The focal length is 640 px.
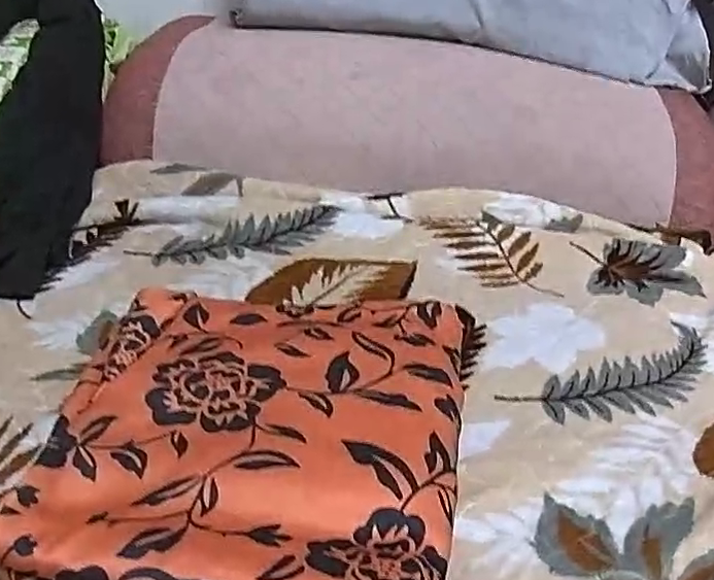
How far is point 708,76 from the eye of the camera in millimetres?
804

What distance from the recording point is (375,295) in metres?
0.575

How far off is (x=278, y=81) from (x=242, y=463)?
1.775 feet

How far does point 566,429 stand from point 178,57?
0.639 meters

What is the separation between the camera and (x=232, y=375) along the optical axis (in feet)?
1.265

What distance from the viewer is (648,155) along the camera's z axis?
71.6cm

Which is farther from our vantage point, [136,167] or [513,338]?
[136,167]

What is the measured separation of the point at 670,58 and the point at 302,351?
28.52 inches

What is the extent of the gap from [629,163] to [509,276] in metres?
0.242

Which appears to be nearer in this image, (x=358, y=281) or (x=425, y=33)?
(x=358, y=281)

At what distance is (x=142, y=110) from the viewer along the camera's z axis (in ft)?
2.421

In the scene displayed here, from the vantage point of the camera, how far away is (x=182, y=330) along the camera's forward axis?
1.376ft

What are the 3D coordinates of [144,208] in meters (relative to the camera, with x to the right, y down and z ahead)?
(-0.224, -0.094, 0.656)

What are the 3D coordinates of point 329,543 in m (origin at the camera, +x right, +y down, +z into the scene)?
(-0.014, 0.122, 0.292)

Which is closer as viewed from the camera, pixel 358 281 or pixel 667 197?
pixel 358 281

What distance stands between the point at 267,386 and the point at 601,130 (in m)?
0.554

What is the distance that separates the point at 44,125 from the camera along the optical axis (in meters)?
0.630

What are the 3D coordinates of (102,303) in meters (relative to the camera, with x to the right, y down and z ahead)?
(-0.229, 0.005, 0.545)

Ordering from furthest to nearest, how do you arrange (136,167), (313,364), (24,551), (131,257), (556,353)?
(136,167), (131,257), (556,353), (313,364), (24,551)

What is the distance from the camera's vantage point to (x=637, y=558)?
13.27 inches

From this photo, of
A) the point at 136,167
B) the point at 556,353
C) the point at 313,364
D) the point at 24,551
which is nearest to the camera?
the point at 24,551

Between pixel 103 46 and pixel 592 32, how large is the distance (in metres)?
0.635

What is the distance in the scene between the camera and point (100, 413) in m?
0.339
